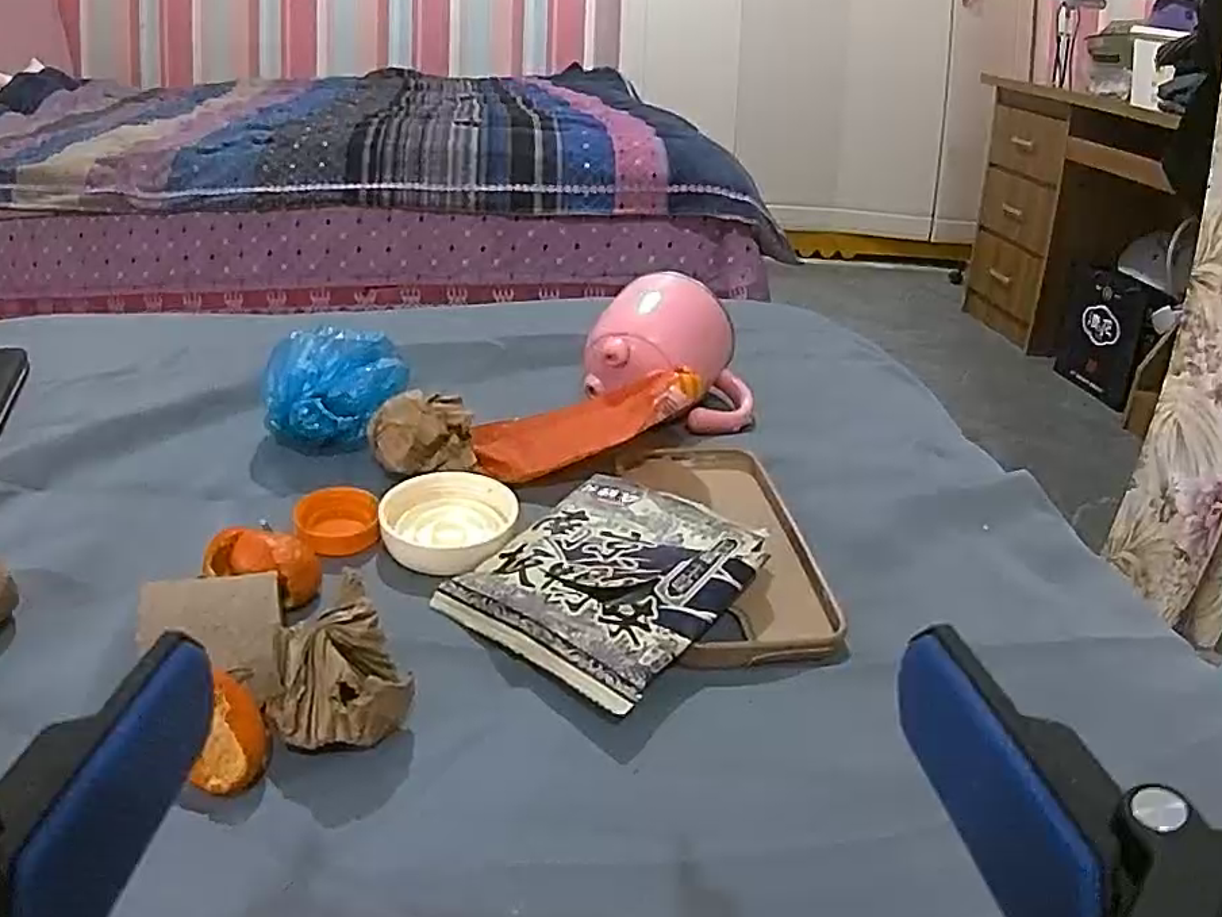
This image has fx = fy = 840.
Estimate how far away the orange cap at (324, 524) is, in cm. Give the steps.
True size ~ 4.0 cm
Edges: (292, 524), (379, 524)
Size in the image = 379 - 292 = 87 px
Distance = focal length * true size / size in the image = 840 * 4.0 / 87 = 38.6 cm
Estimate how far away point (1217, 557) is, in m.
0.827
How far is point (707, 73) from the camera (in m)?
2.542
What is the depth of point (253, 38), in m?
2.923
